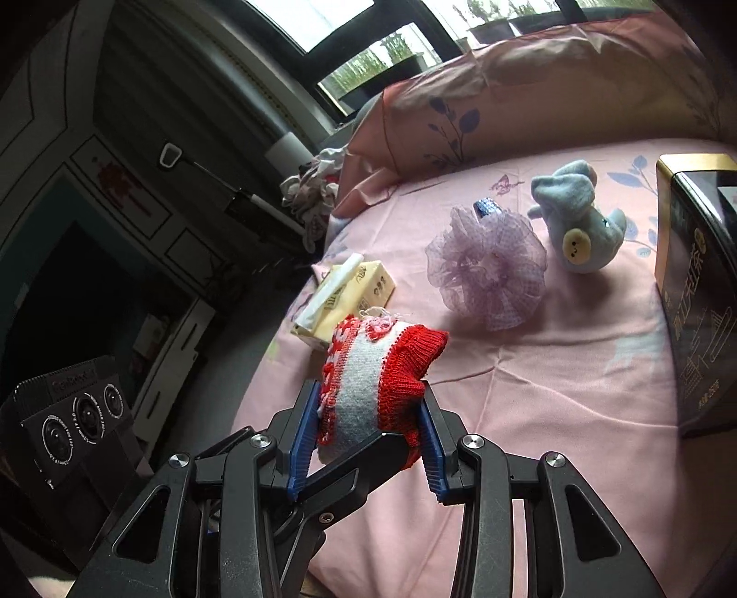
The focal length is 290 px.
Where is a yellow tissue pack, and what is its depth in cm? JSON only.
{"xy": [346, 294], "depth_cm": 33.8}
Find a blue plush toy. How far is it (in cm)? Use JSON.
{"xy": [580, 226], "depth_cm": 17.5}
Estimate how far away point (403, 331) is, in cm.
11.5
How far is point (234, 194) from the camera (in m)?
1.147
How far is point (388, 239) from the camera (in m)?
0.457
